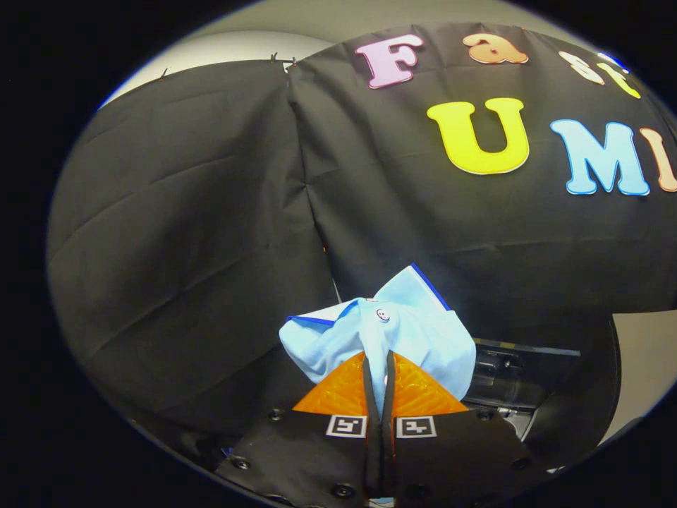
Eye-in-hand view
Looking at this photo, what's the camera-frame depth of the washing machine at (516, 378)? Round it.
21 centimeters, roughly.
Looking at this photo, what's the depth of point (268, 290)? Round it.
73 centimeters, roughly.
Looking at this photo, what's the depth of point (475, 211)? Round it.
64 centimeters, roughly.
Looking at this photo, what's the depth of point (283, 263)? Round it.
76 centimeters, roughly.
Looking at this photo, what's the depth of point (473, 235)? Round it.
67 centimeters, roughly.
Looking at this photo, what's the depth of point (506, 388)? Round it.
23 centimeters, roughly.
